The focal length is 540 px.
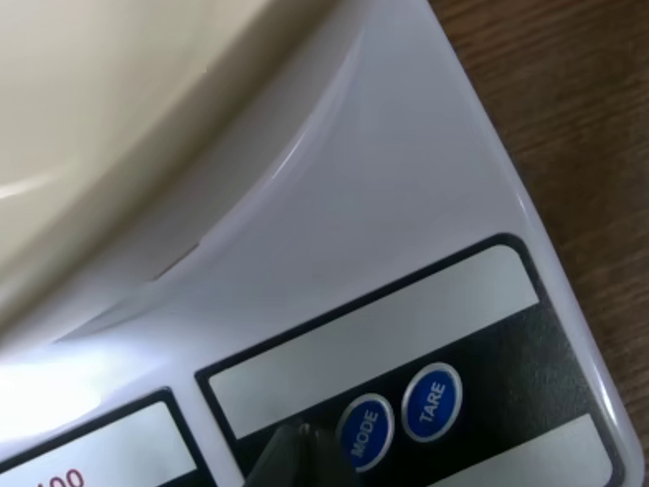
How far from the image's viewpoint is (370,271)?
0.10m

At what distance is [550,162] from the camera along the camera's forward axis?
0.13 metres

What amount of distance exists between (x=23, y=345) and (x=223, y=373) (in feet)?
0.13

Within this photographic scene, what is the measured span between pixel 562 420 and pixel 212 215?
7.9cm

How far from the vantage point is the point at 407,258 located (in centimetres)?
10.3

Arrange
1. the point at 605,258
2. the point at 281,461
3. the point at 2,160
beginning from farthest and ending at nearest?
the point at 605,258 → the point at 2,160 → the point at 281,461

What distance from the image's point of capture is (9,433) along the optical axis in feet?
0.33

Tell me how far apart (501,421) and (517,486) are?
0.043 feet

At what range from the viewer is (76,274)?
0.331ft

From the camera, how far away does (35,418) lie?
10.1 centimetres

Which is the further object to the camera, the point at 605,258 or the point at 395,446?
the point at 605,258

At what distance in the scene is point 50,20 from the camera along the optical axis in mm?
101

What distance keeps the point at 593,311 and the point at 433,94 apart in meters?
0.06

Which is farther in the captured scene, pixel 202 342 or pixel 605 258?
pixel 605 258

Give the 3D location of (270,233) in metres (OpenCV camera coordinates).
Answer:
(-0.011, -0.002, 0.103)

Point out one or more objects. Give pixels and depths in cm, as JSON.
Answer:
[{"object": "scale", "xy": [446, 198], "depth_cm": 10.4}, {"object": "mode button", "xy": [364, 433], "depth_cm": 10.2}]

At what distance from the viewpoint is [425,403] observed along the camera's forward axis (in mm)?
103

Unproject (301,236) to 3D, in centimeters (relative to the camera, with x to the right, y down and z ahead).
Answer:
(-0.4, -0.1, 10.3)
